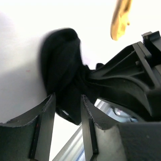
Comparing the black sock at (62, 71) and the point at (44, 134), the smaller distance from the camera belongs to the point at (44, 134).
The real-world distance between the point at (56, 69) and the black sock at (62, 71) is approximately 0.7cm.
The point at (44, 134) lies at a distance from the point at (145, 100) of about 7.7cm.
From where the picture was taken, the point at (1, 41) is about 10.1cm away.
